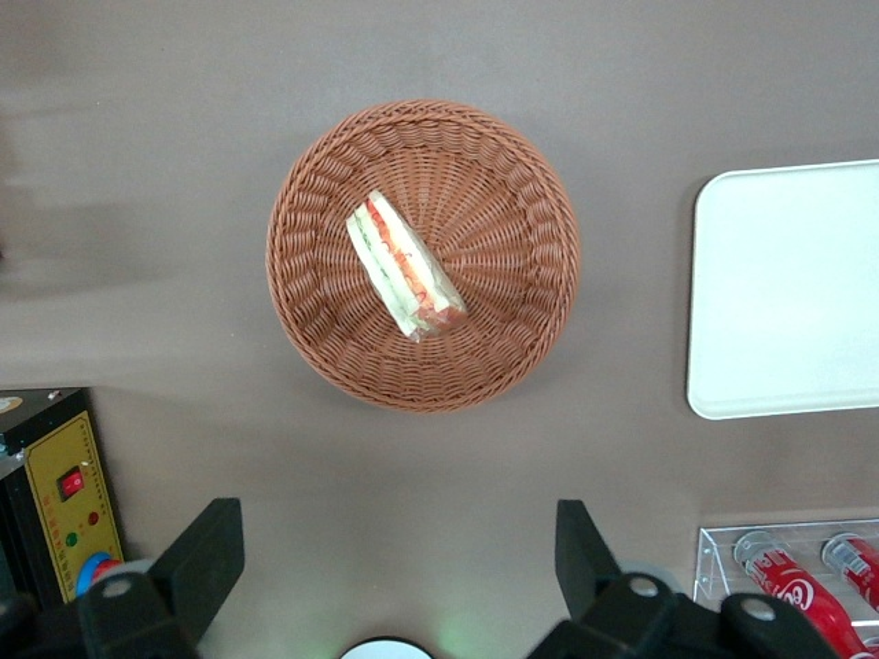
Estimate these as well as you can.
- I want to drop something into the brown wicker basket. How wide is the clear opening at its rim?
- About 27.3 cm.
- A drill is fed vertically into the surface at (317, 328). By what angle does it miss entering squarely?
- About 59 deg.
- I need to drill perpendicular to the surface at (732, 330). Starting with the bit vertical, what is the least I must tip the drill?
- About 0 deg.
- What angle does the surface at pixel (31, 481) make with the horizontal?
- About 89 deg.
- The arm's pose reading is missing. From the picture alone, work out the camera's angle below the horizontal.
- About 75 deg.
